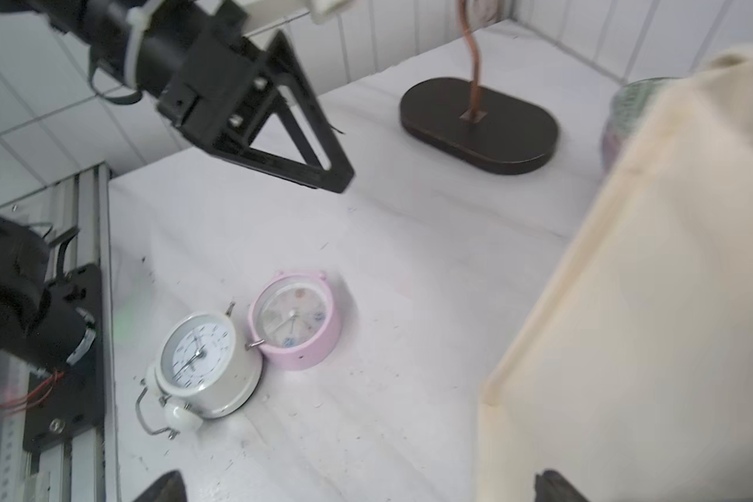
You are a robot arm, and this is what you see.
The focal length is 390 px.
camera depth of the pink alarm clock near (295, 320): 38 centimeters
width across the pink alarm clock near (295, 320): 9 centimeters
